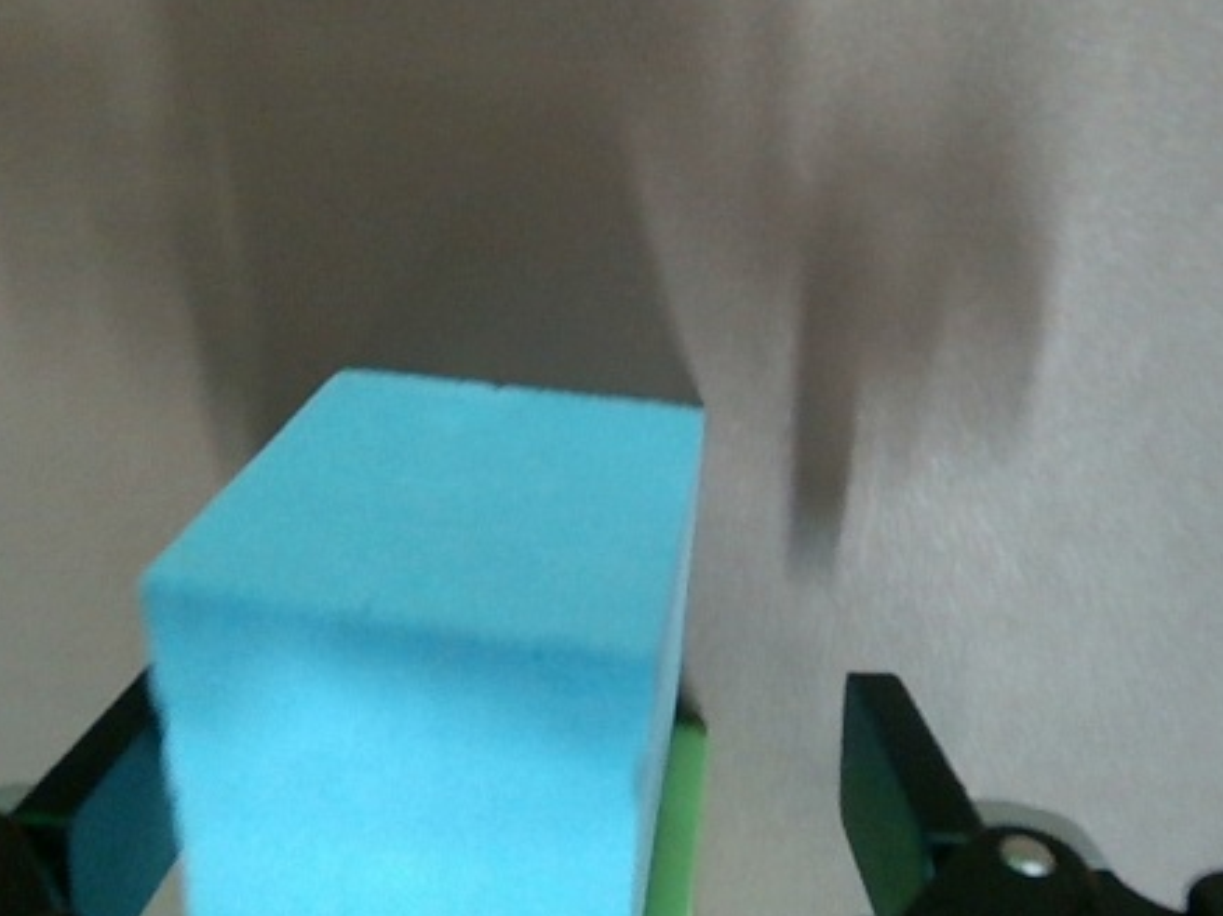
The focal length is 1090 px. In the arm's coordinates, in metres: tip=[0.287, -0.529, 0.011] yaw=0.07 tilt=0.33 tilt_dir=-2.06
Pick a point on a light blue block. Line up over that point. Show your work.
Light blue block: pixel (425, 671)
Where the gripper would land: (551, 654)
Gap right in the image ≈ 0.001 m
Gap up in the image ≈ 0.043 m
Image right, in the arm's axes = (cos(yaw), sin(yaw)) = (cos(0.07), sin(0.07)) = (0.998, 0.070)
Image up, in the arm's axes = (-sin(yaw), cos(yaw)) = (-0.070, 0.998)
Move = gap right × image right + gap up × image up = 0.001 × (0.998, 0.070) + 0.043 × (-0.070, 0.998) = (-0.002, 0.043) m
Target = tip + move = (0.287, -0.529) + (-0.002, 0.043) = (0.285, -0.486) m
Length of the move = √((-0.002)² + 0.043²) = 0.043 m
Lined up before moving (within 0.02 m)? 0.043 ≥ 0.02, so no
